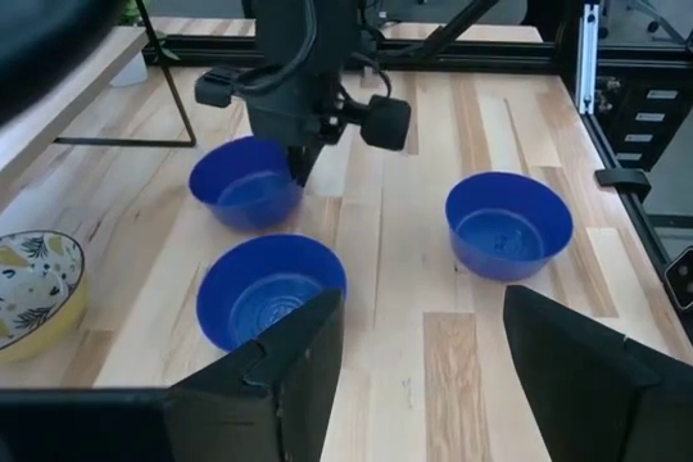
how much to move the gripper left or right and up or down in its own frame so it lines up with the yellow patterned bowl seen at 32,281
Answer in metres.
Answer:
0.335 m to the left / 0.111 m down
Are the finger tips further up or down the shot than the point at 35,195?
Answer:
down
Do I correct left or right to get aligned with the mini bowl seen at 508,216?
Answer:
right
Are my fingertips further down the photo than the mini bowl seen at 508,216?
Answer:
yes
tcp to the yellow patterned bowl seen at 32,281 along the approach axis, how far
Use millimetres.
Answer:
238 mm
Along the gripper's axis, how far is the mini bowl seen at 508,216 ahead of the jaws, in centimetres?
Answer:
34.0 cm
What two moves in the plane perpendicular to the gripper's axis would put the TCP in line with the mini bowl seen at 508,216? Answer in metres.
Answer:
0.119 m to the right / 0.081 m down
